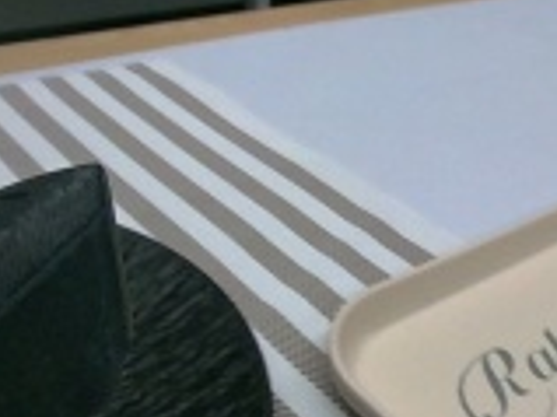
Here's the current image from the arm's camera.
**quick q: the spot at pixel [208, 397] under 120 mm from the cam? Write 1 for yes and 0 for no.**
0

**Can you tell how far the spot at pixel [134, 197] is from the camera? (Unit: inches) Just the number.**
12.8

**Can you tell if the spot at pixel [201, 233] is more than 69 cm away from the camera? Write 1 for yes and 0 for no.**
0

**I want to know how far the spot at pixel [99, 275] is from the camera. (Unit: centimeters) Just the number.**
8.2

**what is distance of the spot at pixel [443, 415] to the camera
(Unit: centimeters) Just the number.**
21.5

